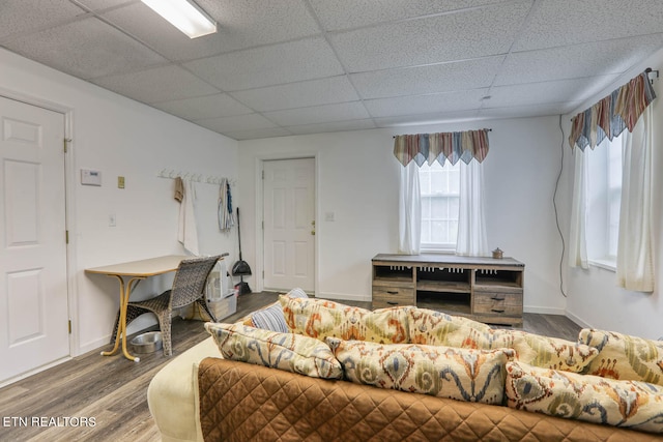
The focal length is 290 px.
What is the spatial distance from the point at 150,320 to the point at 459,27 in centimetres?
380

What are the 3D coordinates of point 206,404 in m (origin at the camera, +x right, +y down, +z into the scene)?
(-0.46, 0.68, 1.08)

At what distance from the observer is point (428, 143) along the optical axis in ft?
12.0

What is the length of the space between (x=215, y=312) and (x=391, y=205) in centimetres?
254

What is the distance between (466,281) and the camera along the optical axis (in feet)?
11.4

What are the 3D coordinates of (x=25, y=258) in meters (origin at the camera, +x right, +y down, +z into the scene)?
(-2.29, 0.28, 2.18)

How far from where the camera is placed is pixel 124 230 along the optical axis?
286 centimetres

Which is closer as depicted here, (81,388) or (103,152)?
(81,388)

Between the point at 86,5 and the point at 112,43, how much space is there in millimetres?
382

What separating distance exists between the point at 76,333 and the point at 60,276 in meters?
0.51

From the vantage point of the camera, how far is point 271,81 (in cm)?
255

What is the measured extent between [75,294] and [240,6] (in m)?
2.61

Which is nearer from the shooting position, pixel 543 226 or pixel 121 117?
pixel 121 117

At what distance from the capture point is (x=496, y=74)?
7.97 feet

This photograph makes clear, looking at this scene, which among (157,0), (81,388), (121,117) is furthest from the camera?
(121,117)

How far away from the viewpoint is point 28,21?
1755mm

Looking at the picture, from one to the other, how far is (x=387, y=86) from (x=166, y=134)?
2.50 meters

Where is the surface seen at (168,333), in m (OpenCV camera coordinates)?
(-1.40, 0.97, 2.50)

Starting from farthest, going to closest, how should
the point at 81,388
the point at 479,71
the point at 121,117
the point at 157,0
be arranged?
the point at 121,117 > the point at 479,71 > the point at 81,388 > the point at 157,0

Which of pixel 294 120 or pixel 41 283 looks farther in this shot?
pixel 294 120

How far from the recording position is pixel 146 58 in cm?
218

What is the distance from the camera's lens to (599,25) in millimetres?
1808

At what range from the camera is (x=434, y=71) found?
7.86 ft
